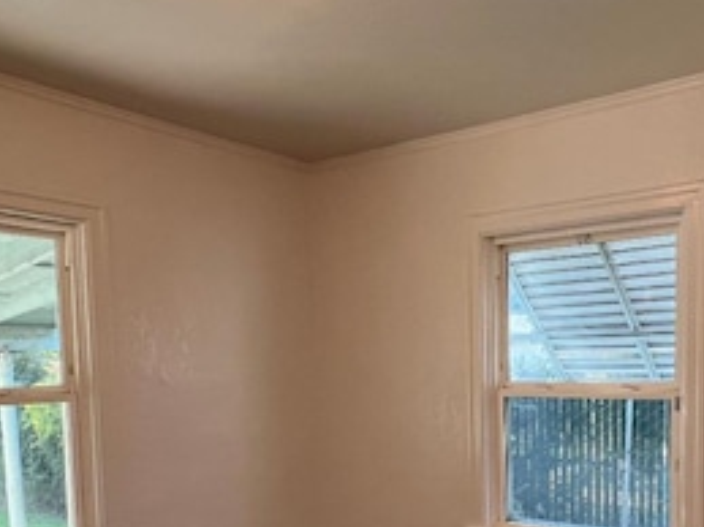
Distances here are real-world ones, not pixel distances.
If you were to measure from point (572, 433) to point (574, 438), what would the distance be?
0.08 feet

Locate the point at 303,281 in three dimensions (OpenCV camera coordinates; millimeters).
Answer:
(-214, 121, 3749)

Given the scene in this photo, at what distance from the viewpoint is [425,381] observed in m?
3.21

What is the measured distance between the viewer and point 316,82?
109 inches

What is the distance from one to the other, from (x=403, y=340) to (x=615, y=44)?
1.57m

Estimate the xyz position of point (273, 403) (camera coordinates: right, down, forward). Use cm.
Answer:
(-36, 71, 353)

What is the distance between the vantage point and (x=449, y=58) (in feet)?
8.20

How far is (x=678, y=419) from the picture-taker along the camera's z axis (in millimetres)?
2402

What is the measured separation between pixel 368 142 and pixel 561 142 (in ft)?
3.10

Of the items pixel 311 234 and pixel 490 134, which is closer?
pixel 490 134

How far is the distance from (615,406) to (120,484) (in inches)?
79.7

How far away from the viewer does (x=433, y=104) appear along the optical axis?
2918 millimetres

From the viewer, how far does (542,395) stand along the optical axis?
9.41 feet

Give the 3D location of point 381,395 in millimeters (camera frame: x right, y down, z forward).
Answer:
(160, 647, 3388)

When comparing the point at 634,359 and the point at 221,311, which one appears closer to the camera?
the point at 634,359

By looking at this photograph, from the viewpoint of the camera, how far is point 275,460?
3497 millimetres

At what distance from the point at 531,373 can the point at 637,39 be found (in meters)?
1.34

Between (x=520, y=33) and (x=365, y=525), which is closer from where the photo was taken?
(x=520, y=33)

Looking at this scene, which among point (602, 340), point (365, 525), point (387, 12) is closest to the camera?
point (387, 12)

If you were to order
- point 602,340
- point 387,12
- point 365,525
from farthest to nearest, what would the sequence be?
point 365,525 > point 602,340 > point 387,12

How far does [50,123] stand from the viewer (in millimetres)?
2998

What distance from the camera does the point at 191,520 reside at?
10.3 feet

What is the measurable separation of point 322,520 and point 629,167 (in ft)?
7.49
